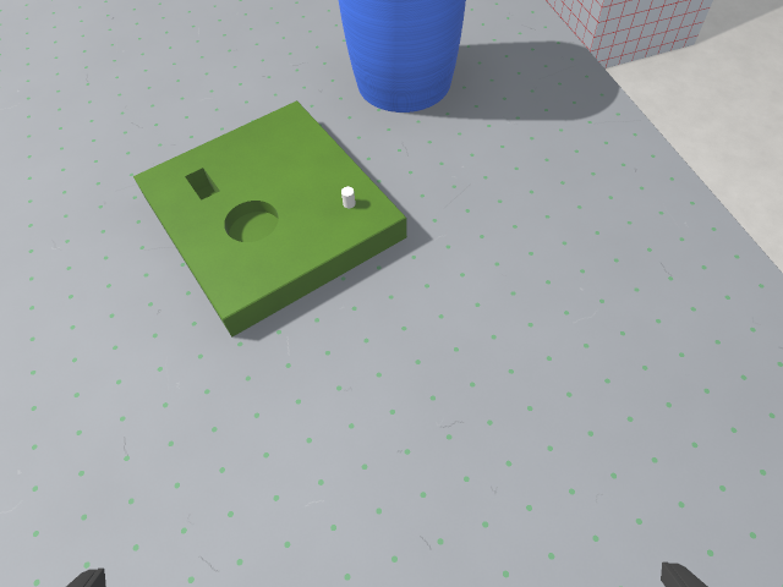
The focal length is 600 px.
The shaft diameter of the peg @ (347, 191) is 0.6 centimeters.
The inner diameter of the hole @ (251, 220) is 2.6 centimeters.
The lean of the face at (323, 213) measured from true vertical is 90 deg.
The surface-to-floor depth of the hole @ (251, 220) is 0.8 centimeters.
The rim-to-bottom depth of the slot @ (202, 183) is 1.3 centimeters.
